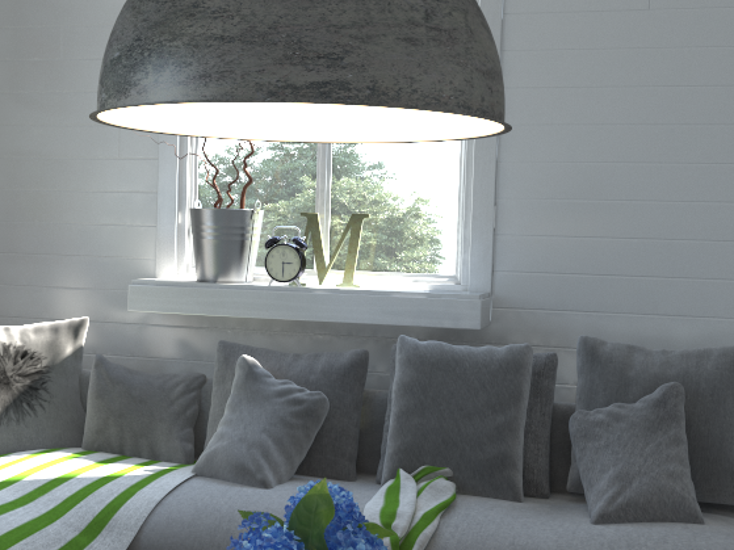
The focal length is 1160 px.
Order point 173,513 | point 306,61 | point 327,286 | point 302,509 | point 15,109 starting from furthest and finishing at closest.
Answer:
point 15,109
point 327,286
point 173,513
point 302,509
point 306,61

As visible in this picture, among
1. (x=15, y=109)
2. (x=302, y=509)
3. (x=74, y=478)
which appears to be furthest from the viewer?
(x=15, y=109)

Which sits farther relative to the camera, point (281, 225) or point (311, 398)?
point (281, 225)

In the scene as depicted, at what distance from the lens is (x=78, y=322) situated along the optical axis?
15.8 ft

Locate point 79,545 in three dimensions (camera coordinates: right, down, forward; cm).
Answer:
(-91, 86, 361)

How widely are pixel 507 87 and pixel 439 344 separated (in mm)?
1147

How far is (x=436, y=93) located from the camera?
4.77 ft

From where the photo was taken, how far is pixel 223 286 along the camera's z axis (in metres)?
4.76

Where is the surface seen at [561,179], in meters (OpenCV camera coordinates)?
(0.77, -0.38, 4.72)

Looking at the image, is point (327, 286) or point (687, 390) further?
point (327, 286)

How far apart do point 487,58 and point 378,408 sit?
305 cm

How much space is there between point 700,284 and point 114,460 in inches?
93.3

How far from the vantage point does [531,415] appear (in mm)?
4284

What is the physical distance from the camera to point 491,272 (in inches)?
188

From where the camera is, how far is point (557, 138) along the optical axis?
4.72 meters

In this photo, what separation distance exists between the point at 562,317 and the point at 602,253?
0.96 feet

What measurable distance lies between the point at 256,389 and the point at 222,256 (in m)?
0.69

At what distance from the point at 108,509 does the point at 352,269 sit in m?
1.51

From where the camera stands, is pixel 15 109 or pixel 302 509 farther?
pixel 15 109

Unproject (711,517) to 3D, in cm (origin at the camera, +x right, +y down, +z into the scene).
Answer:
(114, 81, 397)

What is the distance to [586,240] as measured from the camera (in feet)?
15.4

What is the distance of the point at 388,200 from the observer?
4.95 meters

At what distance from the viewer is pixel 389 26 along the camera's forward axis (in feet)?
4.68
